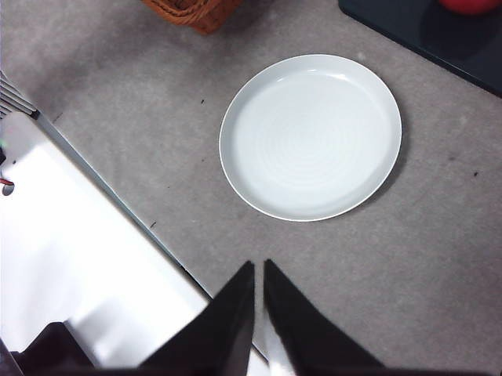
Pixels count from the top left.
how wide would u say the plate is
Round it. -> 19 cm
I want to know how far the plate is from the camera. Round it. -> 38 cm
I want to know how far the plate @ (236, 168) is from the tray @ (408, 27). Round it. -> 24 cm
